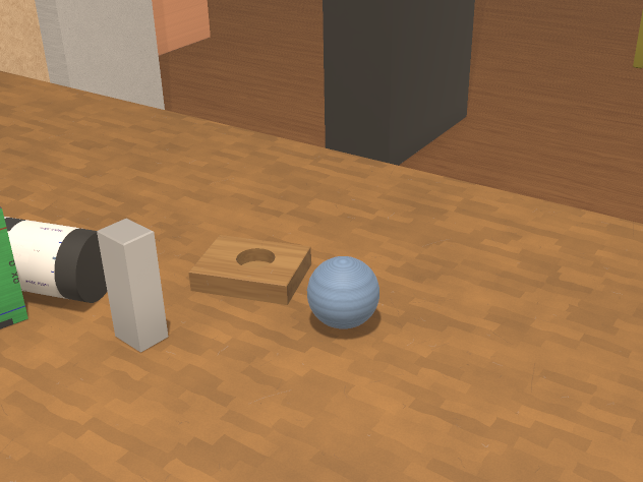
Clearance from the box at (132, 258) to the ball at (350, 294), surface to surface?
8.3 centimeters
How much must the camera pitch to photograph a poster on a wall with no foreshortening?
29 degrees
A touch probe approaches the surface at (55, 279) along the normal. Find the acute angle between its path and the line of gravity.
85 degrees
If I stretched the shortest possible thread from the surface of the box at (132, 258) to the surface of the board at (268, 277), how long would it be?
4.2 centimeters
